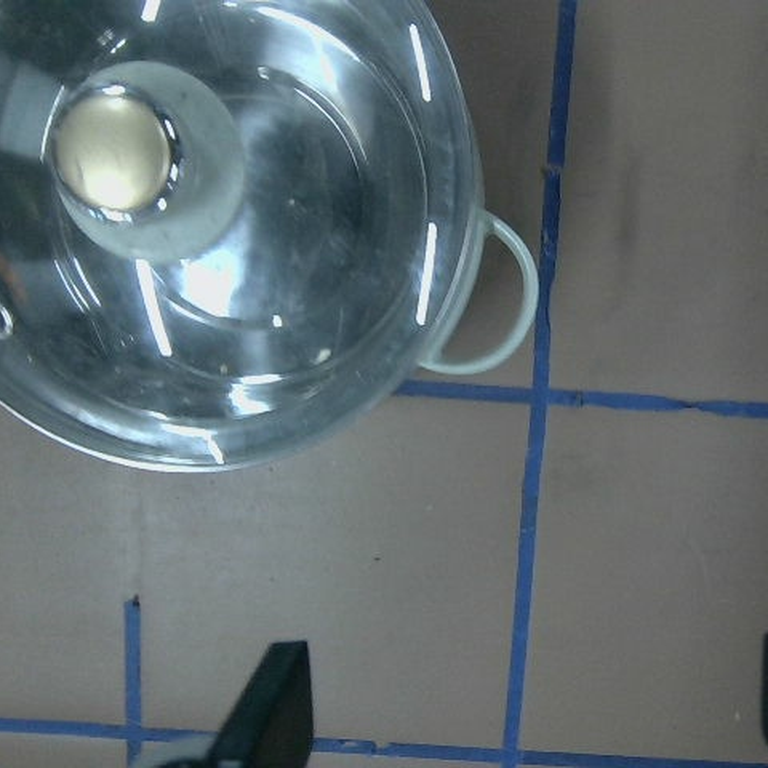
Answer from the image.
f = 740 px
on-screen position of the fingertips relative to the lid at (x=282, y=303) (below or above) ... below
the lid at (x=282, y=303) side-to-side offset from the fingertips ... 12 centimetres left
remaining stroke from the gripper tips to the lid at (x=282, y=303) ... 24 centimetres
